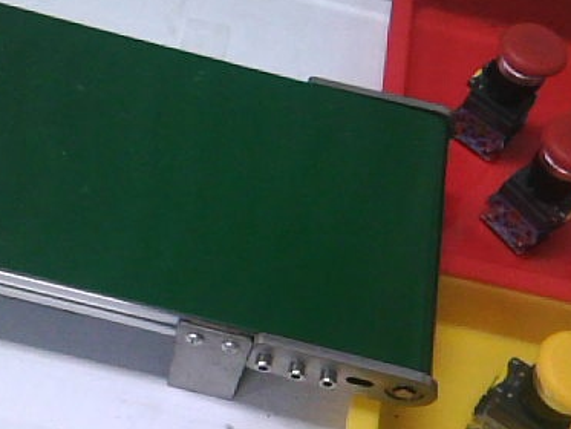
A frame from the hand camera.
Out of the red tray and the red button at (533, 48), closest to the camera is the red button.
